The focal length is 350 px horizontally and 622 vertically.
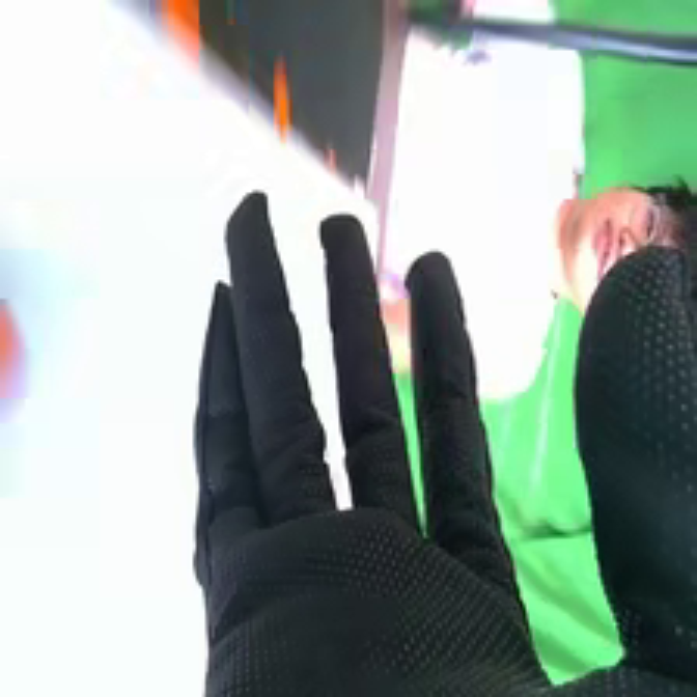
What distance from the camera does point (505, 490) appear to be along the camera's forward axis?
4.369ft

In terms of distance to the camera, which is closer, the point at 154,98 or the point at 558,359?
the point at 154,98

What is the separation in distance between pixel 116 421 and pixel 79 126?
0.195 feet

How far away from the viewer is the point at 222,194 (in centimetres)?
16.6

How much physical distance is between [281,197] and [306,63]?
0.170ft

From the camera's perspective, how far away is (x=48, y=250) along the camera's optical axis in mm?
102

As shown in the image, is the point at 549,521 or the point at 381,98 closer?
the point at 381,98

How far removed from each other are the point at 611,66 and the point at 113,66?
51.97 inches

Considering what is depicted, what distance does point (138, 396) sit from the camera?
0.14m

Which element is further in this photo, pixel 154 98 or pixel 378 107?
pixel 378 107

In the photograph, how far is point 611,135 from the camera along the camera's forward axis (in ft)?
3.43

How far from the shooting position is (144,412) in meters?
0.14

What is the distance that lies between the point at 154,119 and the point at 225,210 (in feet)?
0.15

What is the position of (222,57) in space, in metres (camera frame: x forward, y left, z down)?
(0.153, 0.057, -0.071)

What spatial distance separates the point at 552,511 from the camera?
129.2cm

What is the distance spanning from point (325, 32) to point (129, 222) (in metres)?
0.17

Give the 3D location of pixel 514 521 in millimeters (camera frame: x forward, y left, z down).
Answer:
(1336, -623, 377)

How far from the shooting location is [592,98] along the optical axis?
105.1 centimetres

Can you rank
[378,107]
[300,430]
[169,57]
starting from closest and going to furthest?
[300,430]
[169,57]
[378,107]

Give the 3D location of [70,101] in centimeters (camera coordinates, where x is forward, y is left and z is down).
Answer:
(10.2, 8.2, -4.0)

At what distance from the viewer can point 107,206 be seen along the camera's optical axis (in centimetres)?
11.6

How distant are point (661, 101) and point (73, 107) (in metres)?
1.37

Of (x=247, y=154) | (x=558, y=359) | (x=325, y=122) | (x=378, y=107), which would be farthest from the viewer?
(x=558, y=359)
